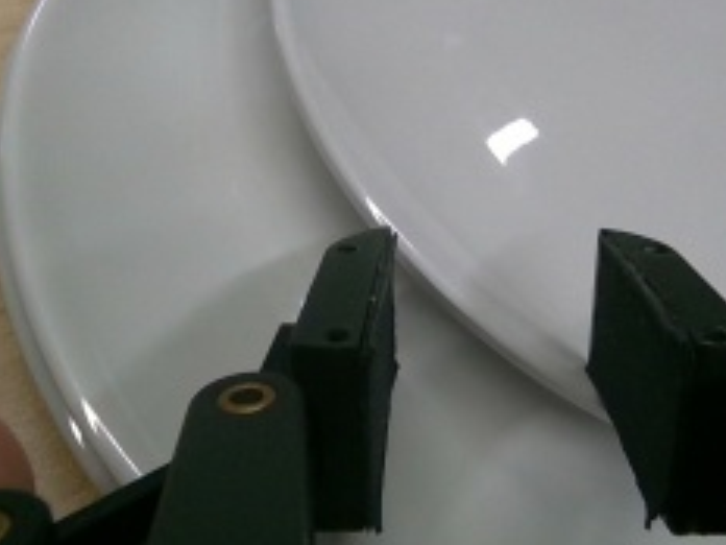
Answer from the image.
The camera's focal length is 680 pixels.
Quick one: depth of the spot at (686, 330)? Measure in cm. 7.0
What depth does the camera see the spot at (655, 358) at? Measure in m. 0.075
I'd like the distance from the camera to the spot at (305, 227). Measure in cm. 11.1
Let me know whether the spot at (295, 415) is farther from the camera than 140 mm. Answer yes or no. No
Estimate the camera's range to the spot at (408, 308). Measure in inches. 4.1
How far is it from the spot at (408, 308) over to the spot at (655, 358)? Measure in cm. 4.0
